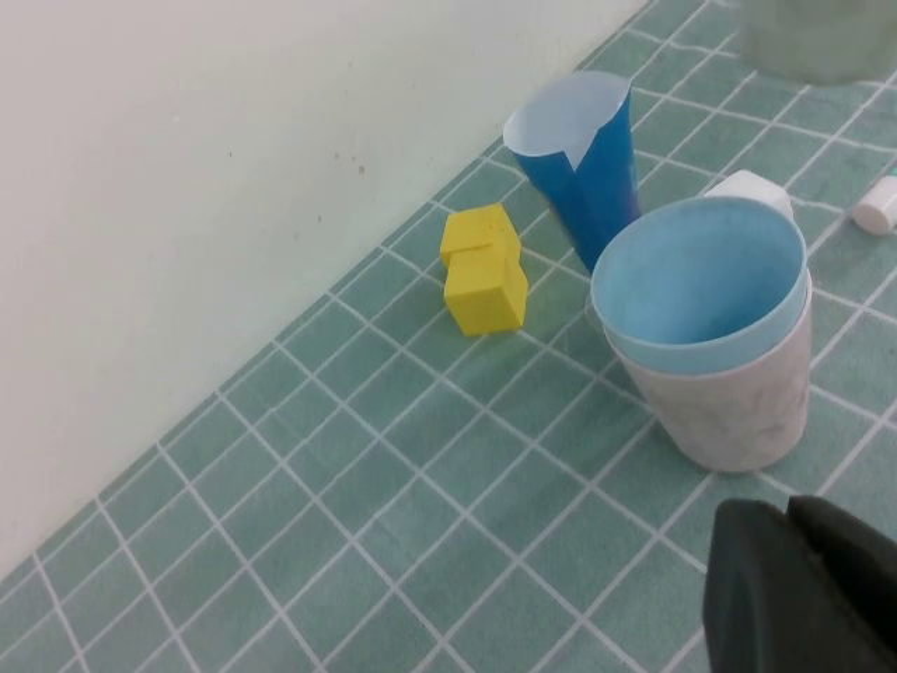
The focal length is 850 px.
1. Looking at the picture, what's the actual width of the light blue cup @ column 698, row 286? Give it in cm. Round it. Tell me briefly.
8 cm or so.
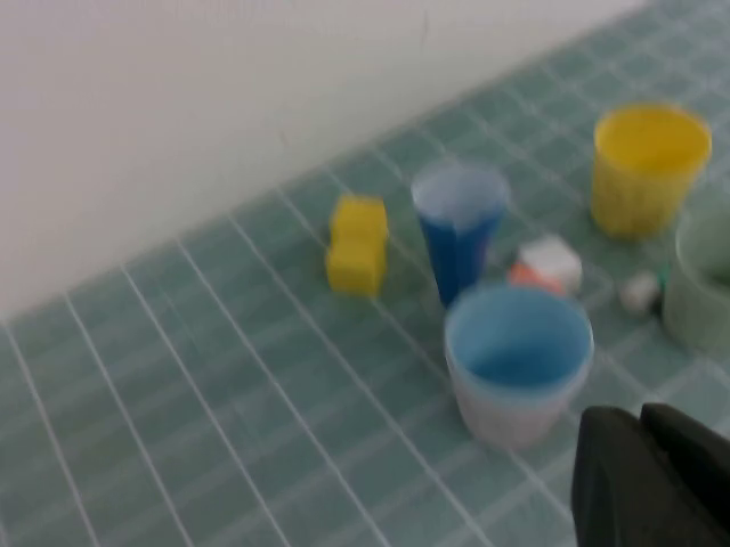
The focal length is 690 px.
2. Looking at the picture, what's the actual width of the yellow cube @ column 356, row 262? Give it in cm. Round it. Tell me briefly.
5 cm or so.
